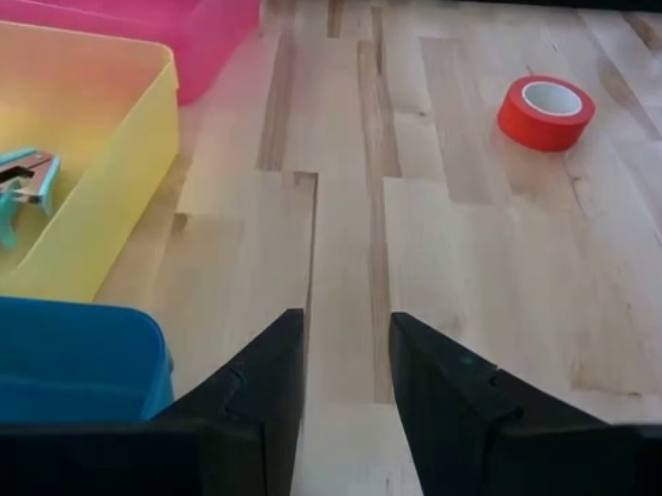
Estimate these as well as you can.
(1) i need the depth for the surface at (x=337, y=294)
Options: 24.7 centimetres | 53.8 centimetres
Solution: 24.7 centimetres
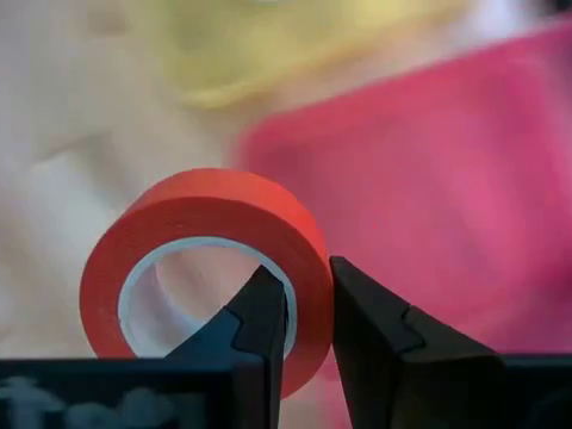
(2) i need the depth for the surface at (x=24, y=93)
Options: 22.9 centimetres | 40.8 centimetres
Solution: 22.9 centimetres
